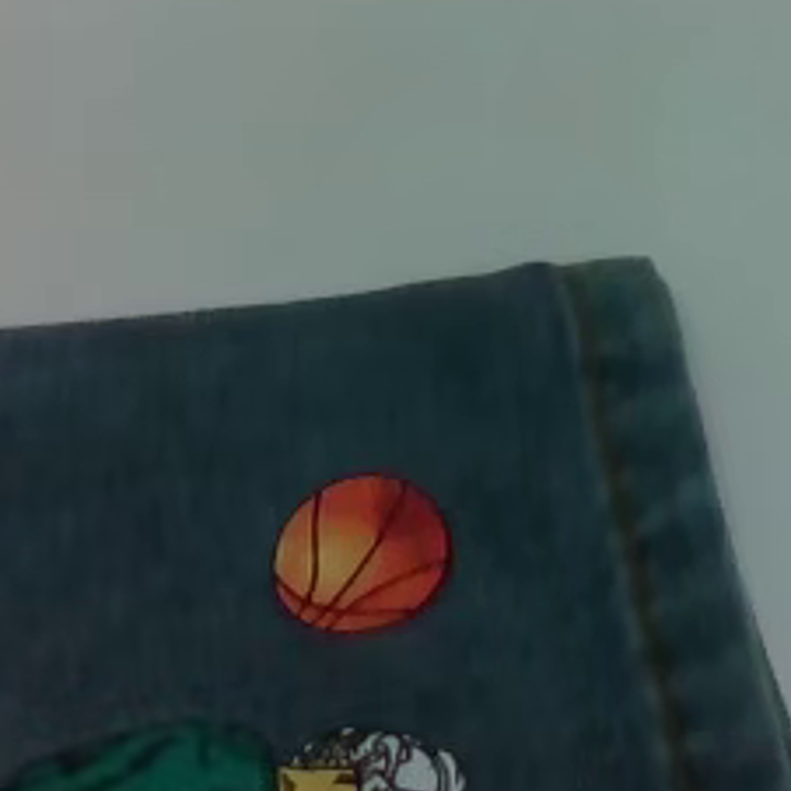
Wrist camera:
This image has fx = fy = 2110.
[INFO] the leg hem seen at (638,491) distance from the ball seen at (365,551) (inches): 1.7
